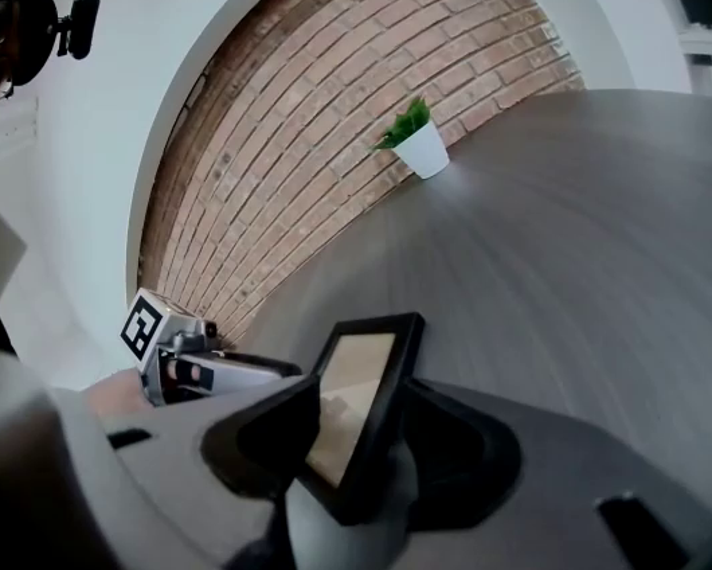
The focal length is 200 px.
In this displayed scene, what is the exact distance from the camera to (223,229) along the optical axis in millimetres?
702

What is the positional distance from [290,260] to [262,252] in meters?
0.119

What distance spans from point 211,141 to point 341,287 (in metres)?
0.669

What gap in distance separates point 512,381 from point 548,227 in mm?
128

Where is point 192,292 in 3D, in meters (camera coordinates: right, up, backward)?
(-0.899, -0.043, -0.956)

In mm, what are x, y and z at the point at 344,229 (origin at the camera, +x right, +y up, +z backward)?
(-38, 183, -654)

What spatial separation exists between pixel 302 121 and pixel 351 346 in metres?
0.598

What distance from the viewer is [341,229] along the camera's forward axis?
2.167 ft

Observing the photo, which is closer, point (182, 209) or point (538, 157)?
point (538, 157)

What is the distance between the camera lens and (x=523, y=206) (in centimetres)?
15.7

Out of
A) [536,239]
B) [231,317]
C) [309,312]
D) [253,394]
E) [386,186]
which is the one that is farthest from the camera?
[231,317]

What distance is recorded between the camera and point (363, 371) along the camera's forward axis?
164mm

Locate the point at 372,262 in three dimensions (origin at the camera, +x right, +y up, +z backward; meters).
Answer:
(0.027, 0.036, -0.324)

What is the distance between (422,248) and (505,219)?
0.103 metres

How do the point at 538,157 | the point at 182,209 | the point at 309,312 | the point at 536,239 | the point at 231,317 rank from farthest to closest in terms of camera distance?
the point at 231,317 → the point at 182,209 → the point at 309,312 → the point at 538,157 → the point at 536,239

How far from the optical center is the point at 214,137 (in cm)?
49.5

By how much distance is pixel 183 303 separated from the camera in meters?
1.032

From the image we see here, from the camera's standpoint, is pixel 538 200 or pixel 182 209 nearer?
pixel 538 200

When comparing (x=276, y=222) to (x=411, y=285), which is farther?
(x=276, y=222)

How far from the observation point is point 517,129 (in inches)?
10.09

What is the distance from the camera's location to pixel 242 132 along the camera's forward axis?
0.487 metres

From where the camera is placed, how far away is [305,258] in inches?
29.38

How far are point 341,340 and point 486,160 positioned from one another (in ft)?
1.171
